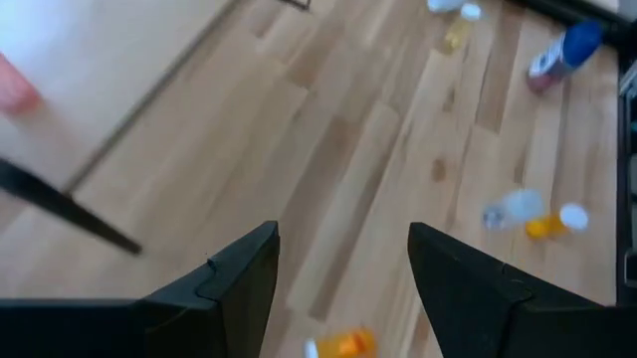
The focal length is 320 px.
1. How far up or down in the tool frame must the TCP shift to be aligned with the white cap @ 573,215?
97 mm down
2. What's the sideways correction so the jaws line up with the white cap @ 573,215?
265 mm right
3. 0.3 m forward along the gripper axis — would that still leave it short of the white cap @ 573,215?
No
